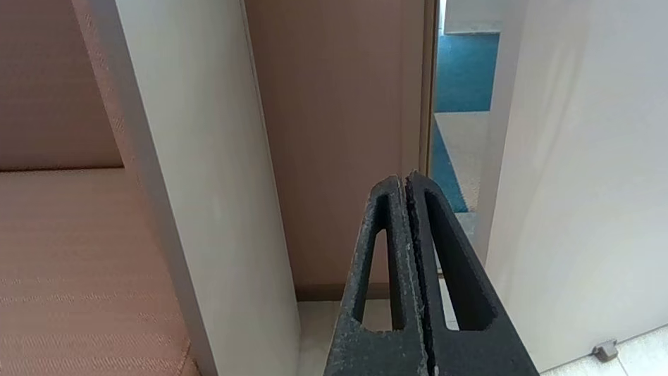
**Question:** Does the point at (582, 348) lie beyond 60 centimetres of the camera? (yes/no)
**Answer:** Yes.

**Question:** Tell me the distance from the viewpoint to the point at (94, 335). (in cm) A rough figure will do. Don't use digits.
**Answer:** Fifty-three centimetres.

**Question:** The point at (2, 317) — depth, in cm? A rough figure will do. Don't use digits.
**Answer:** Fifty-seven centimetres.

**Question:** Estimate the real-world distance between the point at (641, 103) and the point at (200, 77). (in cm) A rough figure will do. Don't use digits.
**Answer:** Sixty-three centimetres.

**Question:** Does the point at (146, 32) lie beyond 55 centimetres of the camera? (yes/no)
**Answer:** No.

